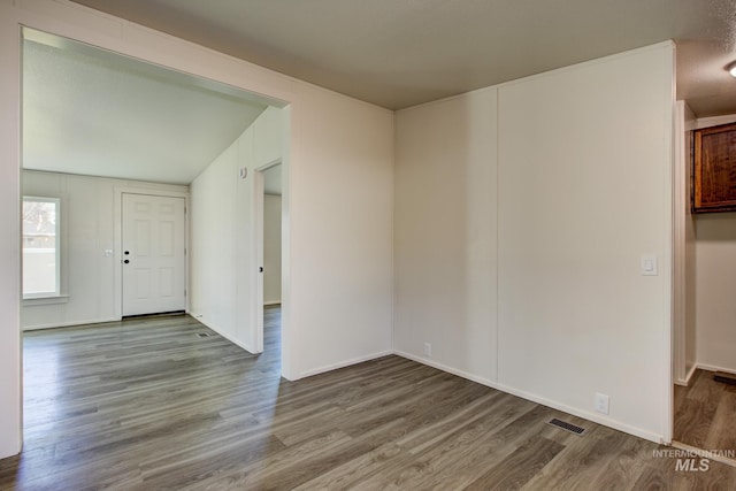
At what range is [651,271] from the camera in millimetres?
2432

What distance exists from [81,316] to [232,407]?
443 cm

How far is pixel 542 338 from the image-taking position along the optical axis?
2936 mm

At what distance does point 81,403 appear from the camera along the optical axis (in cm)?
288

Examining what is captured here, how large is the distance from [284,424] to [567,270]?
7.61 feet

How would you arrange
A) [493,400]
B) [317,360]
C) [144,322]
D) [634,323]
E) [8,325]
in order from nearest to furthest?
1. [8,325]
2. [634,323]
3. [493,400]
4. [317,360]
5. [144,322]

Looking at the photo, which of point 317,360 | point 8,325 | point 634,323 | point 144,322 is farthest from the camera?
point 144,322

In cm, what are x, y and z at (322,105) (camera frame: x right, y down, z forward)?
(-42, -130, 349)

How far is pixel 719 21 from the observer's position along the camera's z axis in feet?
7.09

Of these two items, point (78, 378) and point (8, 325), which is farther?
point (78, 378)

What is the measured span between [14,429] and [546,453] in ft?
10.0

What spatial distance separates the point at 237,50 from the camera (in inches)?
107

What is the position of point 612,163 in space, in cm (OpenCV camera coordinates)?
(169, -57, 260)

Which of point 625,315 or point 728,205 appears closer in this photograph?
point 625,315

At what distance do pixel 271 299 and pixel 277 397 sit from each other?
15.4 ft

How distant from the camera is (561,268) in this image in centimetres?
284

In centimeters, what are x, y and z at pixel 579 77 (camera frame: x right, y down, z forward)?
(155, -123, 276)

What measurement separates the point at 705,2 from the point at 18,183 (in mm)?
3853

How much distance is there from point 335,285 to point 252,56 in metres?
2.05

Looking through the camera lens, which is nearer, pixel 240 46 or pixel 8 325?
pixel 8 325

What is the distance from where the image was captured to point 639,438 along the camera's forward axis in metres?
2.42

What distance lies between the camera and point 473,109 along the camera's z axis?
3.37m

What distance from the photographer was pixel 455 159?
11.5 feet
